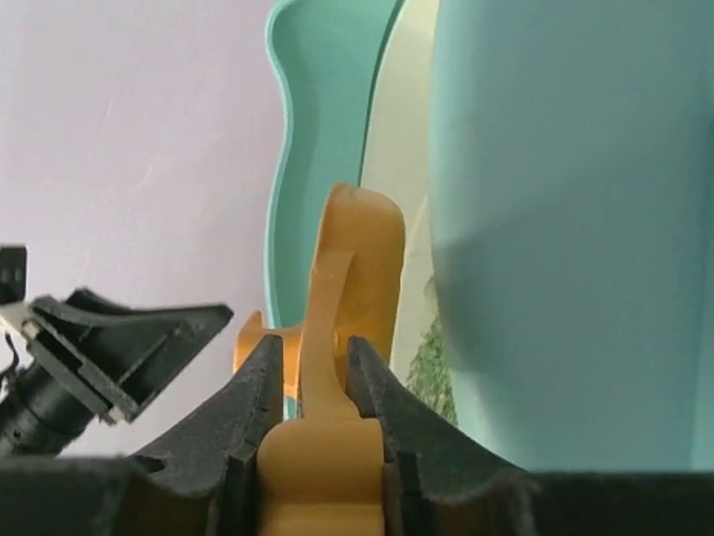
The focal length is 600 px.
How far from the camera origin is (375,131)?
1.461ft

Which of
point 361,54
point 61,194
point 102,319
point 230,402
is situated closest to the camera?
point 230,402

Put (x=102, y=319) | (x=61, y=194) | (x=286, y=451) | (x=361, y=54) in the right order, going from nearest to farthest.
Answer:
(x=286, y=451) → (x=102, y=319) → (x=361, y=54) → (x=61, y=194)

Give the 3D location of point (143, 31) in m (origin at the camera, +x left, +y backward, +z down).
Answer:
(0.274, -0.751, -0.304)

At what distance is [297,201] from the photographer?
0.44m

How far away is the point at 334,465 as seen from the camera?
0.08 meters

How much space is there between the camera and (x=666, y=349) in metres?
0.14

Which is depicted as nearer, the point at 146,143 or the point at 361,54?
the point at 361,54

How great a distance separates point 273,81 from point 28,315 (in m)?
0.51

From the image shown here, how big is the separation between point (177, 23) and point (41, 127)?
21.8 cm

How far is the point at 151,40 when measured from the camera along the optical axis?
754 mm

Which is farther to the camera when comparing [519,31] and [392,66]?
[392,66]

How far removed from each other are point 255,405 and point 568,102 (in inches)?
4.57

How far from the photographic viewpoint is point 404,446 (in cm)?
8.8

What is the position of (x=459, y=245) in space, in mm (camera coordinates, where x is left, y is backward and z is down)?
(-26, -153, -6)

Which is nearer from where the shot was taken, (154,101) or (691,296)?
(691,296)

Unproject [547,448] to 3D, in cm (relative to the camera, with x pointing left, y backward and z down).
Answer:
(-4.4, -13.9, 4.2)

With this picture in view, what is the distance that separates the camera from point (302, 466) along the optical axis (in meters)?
0.08

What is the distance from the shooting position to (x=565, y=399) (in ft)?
0.46

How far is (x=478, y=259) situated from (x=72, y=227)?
27.54 inches

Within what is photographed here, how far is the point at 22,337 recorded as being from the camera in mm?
386

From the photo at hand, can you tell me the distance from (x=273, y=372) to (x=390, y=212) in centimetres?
9.8

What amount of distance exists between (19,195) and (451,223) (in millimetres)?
713
